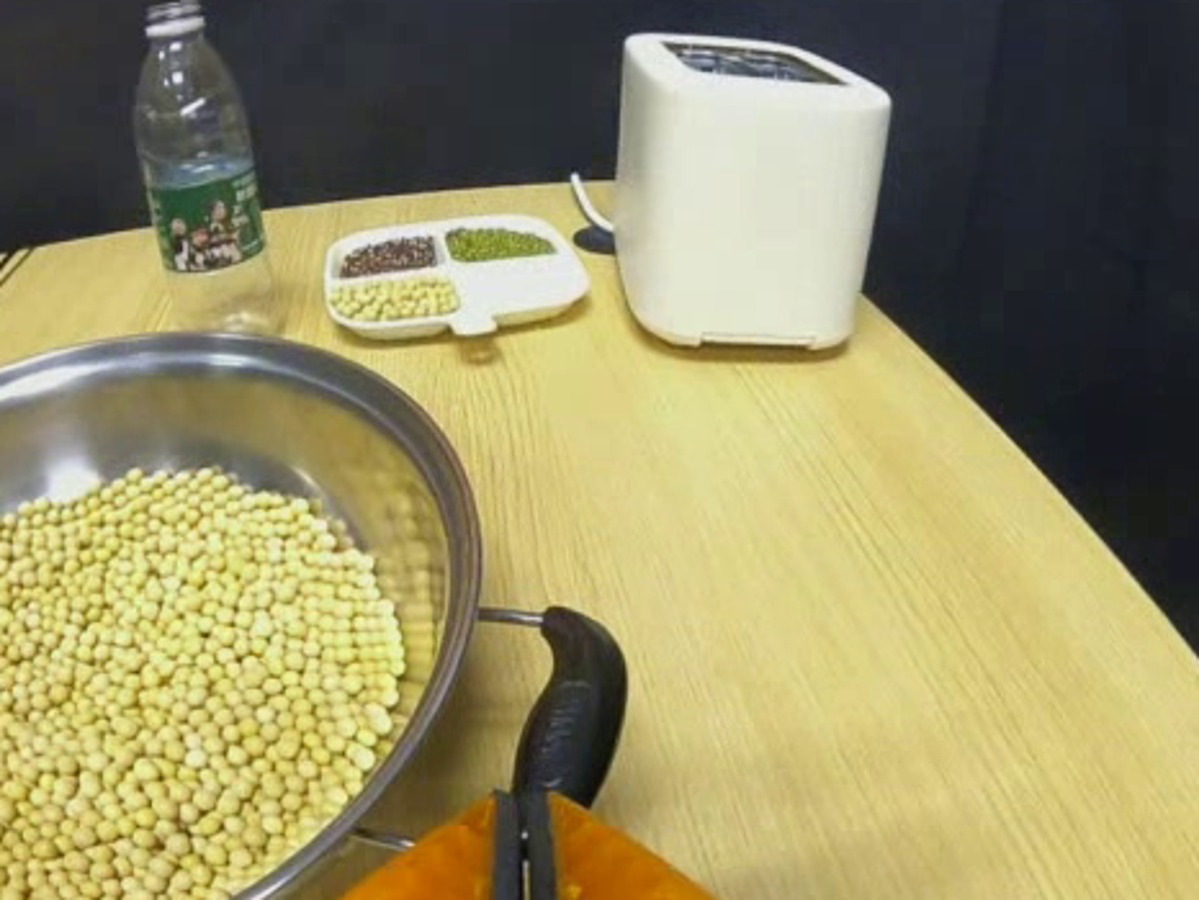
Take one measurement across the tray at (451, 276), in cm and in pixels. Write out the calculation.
True span ~ 15.2 cm
Edges: (324, 291), (580, 267)
Apparent span = sqrt((580 - 324)**2 + (291 - 267)**2) = 257 px
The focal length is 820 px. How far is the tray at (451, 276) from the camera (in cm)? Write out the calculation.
Distance from the camera = focal length * true span / apparent span = 820 * 15.2 / 257 = 48.5 cm
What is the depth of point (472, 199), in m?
0.64
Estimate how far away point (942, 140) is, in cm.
70.4
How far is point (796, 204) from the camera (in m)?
0.36
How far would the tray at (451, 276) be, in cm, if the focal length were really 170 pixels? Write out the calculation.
Distance from the camera = focal length * true span / apparent span = 170 * 15.2 / 257 = 10.1 cm
